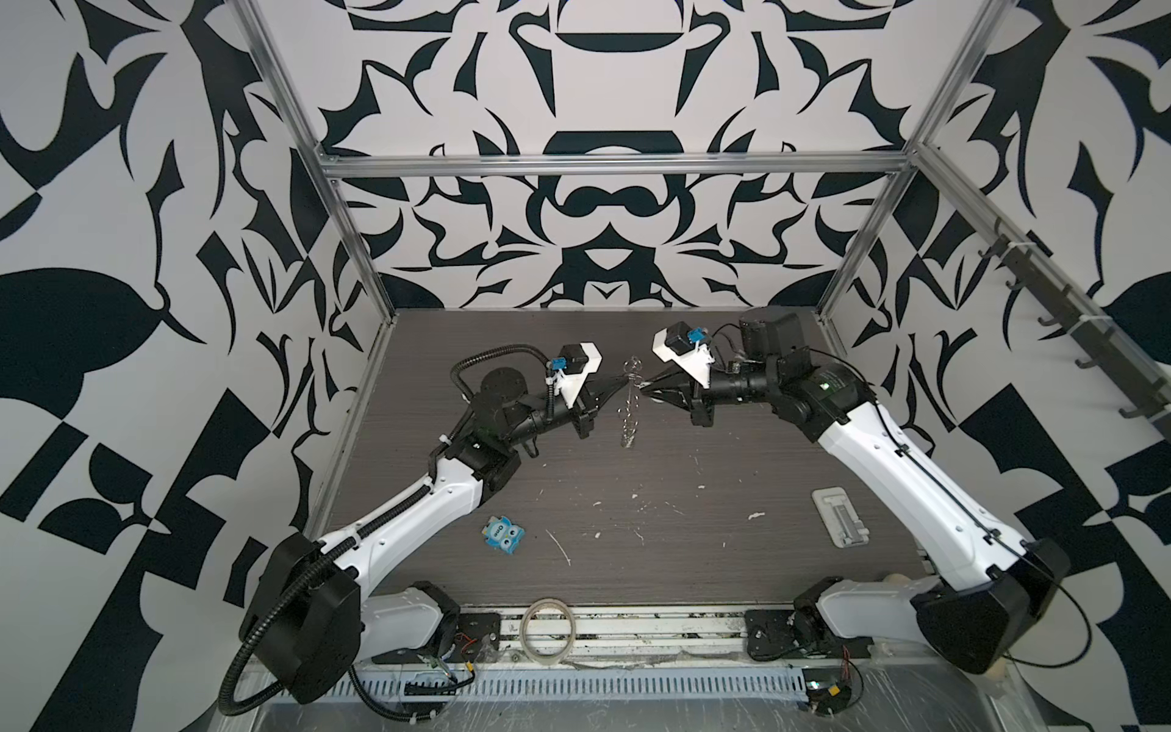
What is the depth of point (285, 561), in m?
0.423
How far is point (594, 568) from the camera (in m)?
0.833
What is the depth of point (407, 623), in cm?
58.7
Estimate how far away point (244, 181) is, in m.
0.760
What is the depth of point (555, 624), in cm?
77.3
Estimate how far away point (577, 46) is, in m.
0.794
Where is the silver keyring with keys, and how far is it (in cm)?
(654, 449), 97.3 cm
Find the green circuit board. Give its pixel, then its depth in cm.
(827, 690), 71.7 cm
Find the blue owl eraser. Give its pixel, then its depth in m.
(501, 532), 0.850 m
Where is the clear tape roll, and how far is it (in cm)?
(530, 652), 73.2 cm
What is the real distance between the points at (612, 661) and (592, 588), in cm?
11.1
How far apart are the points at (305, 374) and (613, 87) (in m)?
0.817
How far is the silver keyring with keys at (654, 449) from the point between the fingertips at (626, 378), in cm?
33.0
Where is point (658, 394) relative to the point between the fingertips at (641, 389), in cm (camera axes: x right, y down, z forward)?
2.3, 0.6, -0.9
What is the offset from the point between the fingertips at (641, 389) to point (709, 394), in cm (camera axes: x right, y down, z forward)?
8.1, 0.2, -7.0
